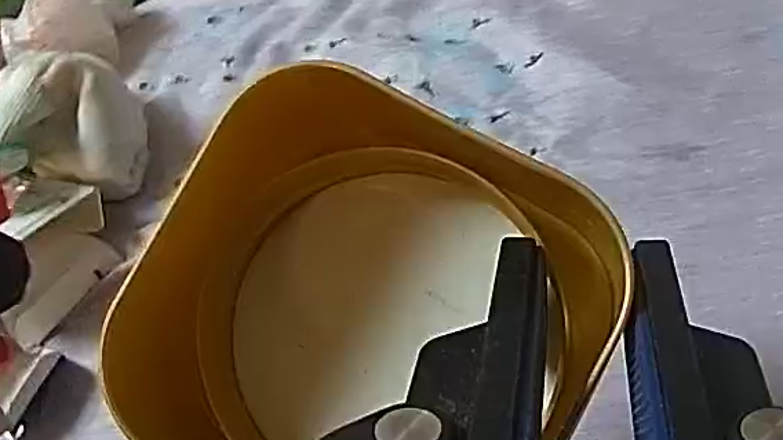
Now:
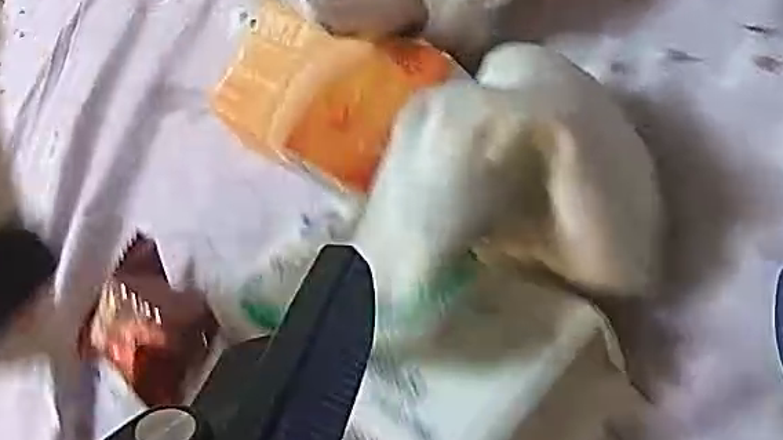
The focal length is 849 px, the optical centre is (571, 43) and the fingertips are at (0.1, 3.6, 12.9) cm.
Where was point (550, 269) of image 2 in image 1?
[73, 174]
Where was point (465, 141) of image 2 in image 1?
[32, 71]
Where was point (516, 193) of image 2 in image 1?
[58, 113]
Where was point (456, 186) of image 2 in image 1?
[24, 94]
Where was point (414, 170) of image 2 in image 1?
[2, 94]
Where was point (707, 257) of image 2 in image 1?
[170, 181]
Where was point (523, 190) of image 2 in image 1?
[62, 112]
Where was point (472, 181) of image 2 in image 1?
[33, 93]
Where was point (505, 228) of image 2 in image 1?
[50, 147]
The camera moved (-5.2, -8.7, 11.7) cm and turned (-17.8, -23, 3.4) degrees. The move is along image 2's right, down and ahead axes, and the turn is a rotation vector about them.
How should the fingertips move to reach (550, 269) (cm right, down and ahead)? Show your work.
Same point in image 1: (73, 174)
Lens distortion: large, but it mostly cancels out here
With the camera's turn undone = (73, 174) rotated by (17.8, 23, -3.4) degrees = (463, -79)
Parallax in y = -79 − 269 = -348 px
Pixels from centre = -79 − 43 = -122 px
Depth = (focal length × move down − pixels from centre × move ahead) ÷ parallax = (849 × (-8.7) − (-122) × 11.7) ÷ (-348) = (-7386.3 − (-1427.4)) ÷ (-348) = -5958.9 ÷ (-348) = 17.1 cm
Right of the camera = (x − centre x) × depth ÷ focal length = (550 − 571) × 17.1 ÷ 849 = -0.4 cm
Down from the camera = (y − centre y) × depth ÷ focal length = (269 − 43) × 17.1 ÷ 849 = 4.6 cm
Offset = (right, down, depth) − fingertips = (-0.4, 4.6, 17.1) − (0.1, 3.6, 12.9) = (-0.5, 1.0, 4.2) cm
Would the fingertips close on that exact spot? no
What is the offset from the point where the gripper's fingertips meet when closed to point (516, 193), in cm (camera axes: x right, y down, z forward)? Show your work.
Same point in image 1: (58, 113)
Lens distortion: large, but it mostly cancels out here
With the camera's turn undone = (58, 113) rotated by (17.8, 23, -3.4) degrees = (443, -131)
Parallax in y = -131 − 193 = -324 px
Pixels from centre = -131 − 43 = -174 px
Depth = (focal length × move down − pixels from centre × move ahead) ÷ parallax = (849 × (-8.7) − (-174) × 11.7) ÷ (-324) = (-7386.3 − (-2035.8)) ÷ (-324) = -5350.5 ÷ (-324) = 16.5 cm
Right of the camera = (x − centre x) × depth ÷ focal length = (516 − 571) × 16.5 ÷ 849 = -1.1 cm
Down from the camera = (y − centre y) × depth ÷ focal length = (193 − 43) × 16.5 ÷ 849 = 2.9 cm
Offset = (right, down, depth) − fingertips = (-1.1, 2.9, 16.5) − (0.1, 3.6, 12.9) = (-1.2, -0.7, 3.6) cm
Would the fingertips close on that exact spot? no
